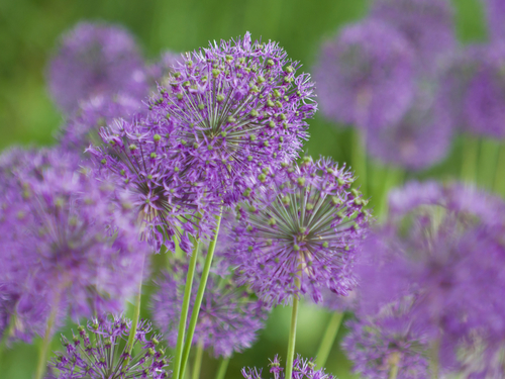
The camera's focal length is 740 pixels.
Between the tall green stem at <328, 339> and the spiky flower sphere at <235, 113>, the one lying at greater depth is the tall green stem.
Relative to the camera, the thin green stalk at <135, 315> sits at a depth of 41 centimetres.
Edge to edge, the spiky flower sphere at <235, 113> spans 9 centimetres.
